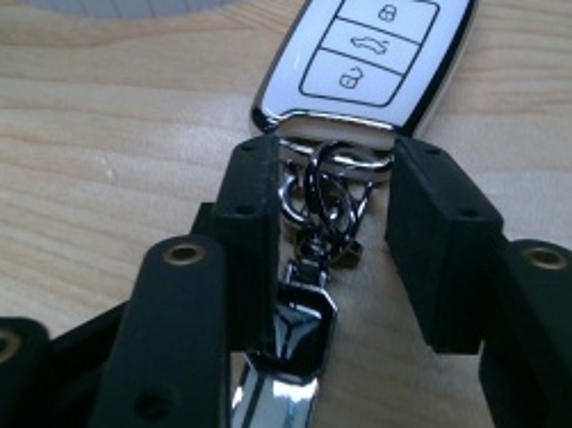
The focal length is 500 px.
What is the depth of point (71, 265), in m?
0.112
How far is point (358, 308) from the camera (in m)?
0.105
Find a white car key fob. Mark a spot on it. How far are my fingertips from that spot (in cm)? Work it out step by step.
Where the fingertips would meet: at (334, 190), depth ≈ 11.2 cm
White car key fob: at (358, 76), depth ≈ 11.1 cm
Forward = object depth − fingertip depth = 11.1 − 11.2 = -0.1 cm
Right of the fingertips ≈ 0.5 cm
Down from the fingertips ≈ -2.6 cm
Straight-line distance = √(forward² + right² + down²) = √((-0.1)² + 0.5² + (-2.6)²) = 2.6 cm
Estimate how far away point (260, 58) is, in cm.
13.6
